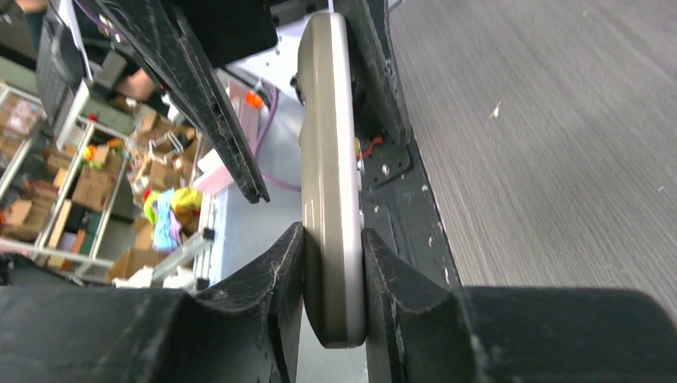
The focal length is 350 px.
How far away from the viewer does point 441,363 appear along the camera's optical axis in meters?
0.043

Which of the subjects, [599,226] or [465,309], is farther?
[599,226]

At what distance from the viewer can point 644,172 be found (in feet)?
0.888

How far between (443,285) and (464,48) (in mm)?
307

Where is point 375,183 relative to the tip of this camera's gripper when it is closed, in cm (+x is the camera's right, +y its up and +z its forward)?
(5.0, 2.9, 31.6)

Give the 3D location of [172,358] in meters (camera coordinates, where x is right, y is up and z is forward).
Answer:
(-0.017, -0.017, 0.035)

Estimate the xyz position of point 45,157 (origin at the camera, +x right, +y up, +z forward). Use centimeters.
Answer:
(-264.0, 31.5, 305.9)

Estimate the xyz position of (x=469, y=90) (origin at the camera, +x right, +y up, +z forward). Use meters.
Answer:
(0.158, 0.125, 0.421)

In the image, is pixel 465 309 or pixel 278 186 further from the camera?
pixel 278 186

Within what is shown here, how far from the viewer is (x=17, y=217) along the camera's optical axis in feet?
7.394

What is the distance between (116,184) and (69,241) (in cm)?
110.9

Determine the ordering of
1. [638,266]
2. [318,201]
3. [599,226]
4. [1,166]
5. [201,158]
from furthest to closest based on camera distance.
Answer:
[1,166]
[201,158]
[599,226]
[638,266]
[318,201]

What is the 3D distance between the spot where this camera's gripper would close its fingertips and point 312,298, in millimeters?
38

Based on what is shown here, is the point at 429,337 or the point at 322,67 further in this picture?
the point at 322,67

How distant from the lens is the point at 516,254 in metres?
0.315

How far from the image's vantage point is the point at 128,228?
11.806ft

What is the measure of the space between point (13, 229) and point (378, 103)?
301.3 cm

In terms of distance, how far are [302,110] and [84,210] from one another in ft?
8.976

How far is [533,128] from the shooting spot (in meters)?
0.347

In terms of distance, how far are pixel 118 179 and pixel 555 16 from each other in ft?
13.276

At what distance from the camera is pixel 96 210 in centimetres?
313.4

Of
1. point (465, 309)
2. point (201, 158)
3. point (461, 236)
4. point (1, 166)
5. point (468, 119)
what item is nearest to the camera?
point (465, 309)

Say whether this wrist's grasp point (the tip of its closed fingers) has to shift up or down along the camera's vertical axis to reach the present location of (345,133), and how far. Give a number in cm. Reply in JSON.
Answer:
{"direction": "up", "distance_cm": 3.9}

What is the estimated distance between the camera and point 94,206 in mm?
3158

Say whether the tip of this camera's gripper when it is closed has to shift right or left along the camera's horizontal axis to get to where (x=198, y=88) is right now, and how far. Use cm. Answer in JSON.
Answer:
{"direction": "left", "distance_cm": 4.8}

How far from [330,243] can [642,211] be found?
0.277 meters

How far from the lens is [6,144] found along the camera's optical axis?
8.293 ft
